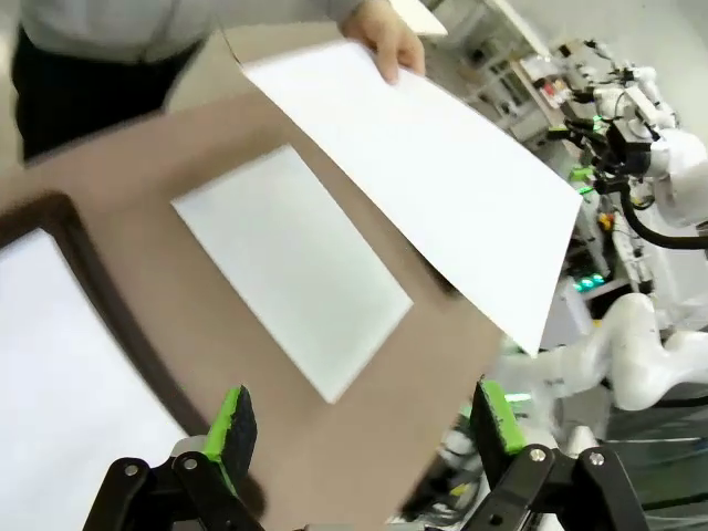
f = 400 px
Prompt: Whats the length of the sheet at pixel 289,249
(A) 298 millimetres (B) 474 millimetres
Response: A

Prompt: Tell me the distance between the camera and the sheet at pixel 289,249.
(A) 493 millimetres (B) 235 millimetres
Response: A

